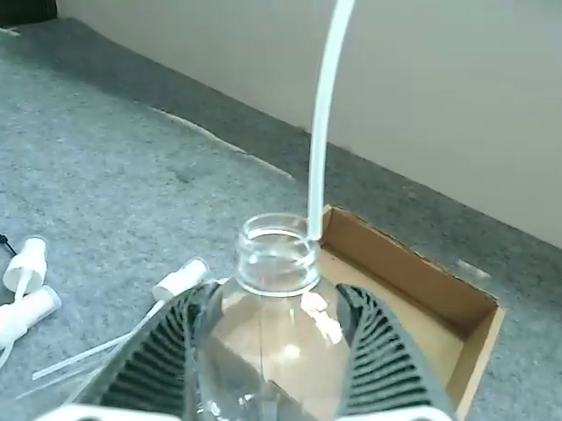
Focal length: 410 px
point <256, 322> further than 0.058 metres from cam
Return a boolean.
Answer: true
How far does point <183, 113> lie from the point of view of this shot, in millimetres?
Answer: 506
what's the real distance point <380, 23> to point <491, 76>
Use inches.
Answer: 4.8
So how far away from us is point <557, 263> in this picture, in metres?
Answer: 0.402
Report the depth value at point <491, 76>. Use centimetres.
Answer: 38.1
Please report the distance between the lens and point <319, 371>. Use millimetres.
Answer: 101
